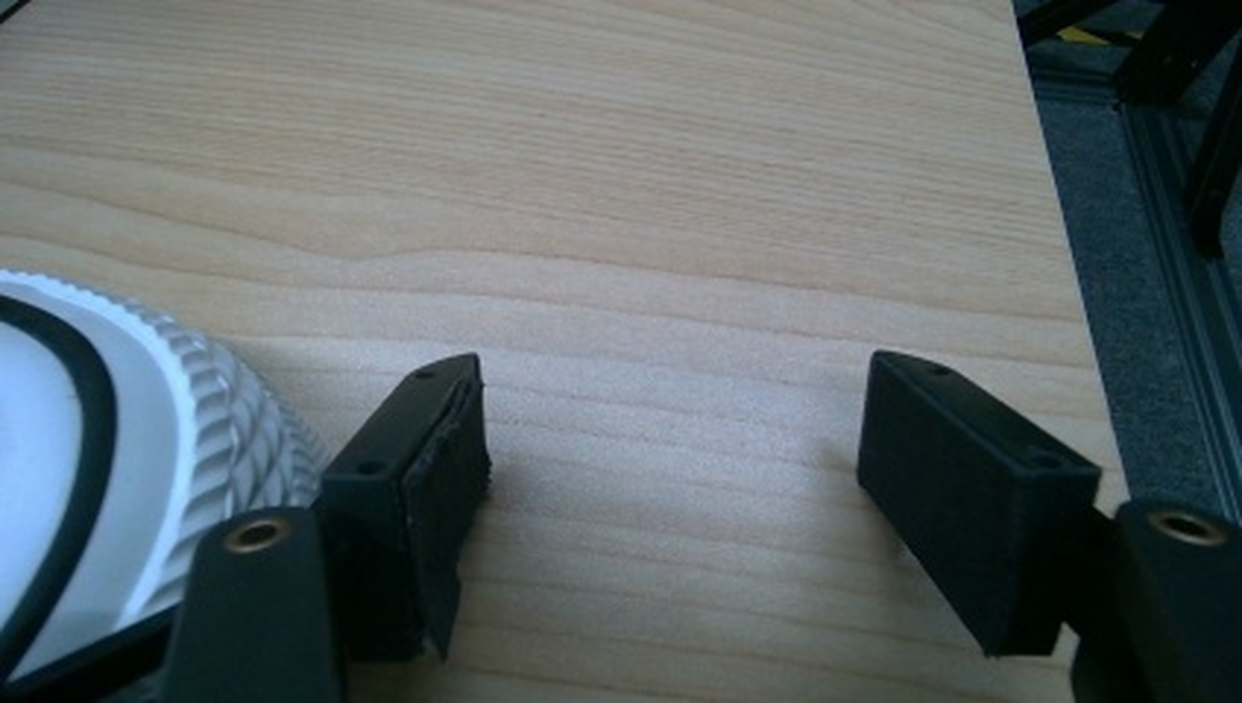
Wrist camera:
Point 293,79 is 0.000 metres above the table.
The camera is 0.109 metres above the table.
